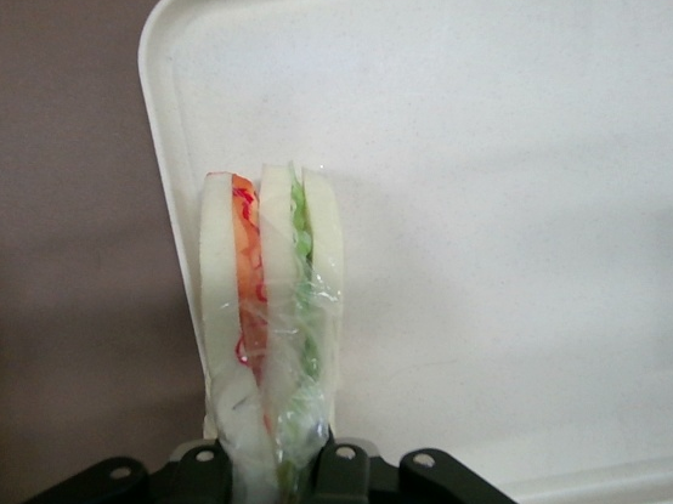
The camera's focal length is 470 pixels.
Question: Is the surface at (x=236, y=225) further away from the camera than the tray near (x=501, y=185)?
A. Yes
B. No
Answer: B

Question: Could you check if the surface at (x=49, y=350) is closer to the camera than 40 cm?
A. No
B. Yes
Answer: B

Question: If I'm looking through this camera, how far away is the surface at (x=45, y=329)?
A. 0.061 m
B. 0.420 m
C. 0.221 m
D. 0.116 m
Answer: C

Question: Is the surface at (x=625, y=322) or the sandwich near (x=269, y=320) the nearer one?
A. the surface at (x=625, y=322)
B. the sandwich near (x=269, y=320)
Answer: B

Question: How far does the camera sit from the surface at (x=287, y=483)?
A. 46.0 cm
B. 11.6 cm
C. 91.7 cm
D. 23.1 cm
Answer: B

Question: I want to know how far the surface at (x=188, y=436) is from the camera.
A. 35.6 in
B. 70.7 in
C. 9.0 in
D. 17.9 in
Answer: C

